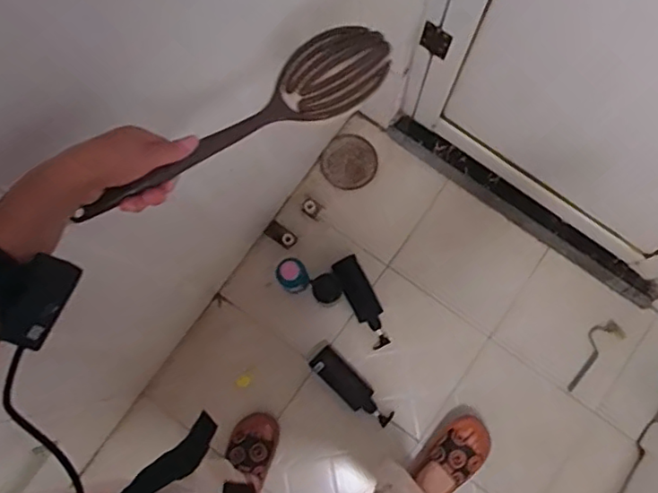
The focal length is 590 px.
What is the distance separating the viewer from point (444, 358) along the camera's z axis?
1381 millimetres

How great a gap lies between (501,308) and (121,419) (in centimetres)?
90.2

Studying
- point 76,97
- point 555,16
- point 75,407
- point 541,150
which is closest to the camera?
point 76,97

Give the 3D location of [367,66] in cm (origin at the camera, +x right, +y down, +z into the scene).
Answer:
(3.8, -18.1, 59.6)

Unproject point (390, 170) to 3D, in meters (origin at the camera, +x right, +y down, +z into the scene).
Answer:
(0.150, -0.185, 1.447)

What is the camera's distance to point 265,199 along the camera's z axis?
121.7 centimetres

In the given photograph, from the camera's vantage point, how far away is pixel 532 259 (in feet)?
4.626

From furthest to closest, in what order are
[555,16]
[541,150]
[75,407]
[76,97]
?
[541,150] → [75,407] → [555,16] → [76,97]

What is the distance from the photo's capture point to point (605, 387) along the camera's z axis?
1.369 metres

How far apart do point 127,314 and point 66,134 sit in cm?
64.5

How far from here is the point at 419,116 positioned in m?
1.385

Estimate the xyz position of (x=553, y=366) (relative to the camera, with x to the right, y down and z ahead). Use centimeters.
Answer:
(52.6, 28.0, 138.6)

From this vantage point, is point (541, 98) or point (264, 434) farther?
point (264, 434)

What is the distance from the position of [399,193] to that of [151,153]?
3.204ft

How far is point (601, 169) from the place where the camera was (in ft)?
4.052

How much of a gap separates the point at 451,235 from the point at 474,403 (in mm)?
400

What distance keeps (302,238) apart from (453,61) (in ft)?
1.728

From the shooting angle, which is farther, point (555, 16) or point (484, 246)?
point (484, 246)

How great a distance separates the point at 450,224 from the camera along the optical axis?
1.433 m

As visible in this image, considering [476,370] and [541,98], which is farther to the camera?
[476,370]

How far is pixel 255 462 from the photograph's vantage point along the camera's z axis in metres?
1.305

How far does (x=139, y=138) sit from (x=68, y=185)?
7.4cm

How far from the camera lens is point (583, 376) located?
137.6 centimetres
